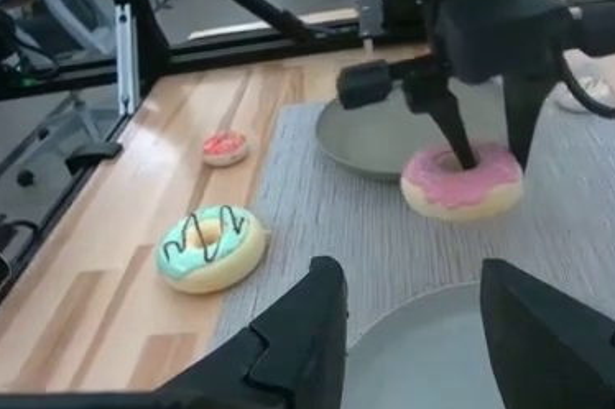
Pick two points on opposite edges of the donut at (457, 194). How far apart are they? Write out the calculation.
Physical size: about 7.9 cm
Edges: (402, 184), (522, 180)
Apparent size = sqrt((522 - 402)^2 + (184 - 180)^2) = 120 px
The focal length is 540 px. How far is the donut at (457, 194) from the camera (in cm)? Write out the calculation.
Distance = focal length * physical size / apparent size = 540 * 7.9 / 120 = 35.5 cm
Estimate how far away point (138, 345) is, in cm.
36.8
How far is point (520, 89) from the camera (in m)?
0.34
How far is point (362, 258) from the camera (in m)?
0.40
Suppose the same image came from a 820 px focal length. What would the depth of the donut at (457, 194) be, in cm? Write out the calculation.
Distance = focal length * physical size / apparent size = 820 * 7.9 / 120 = 54.0 cm
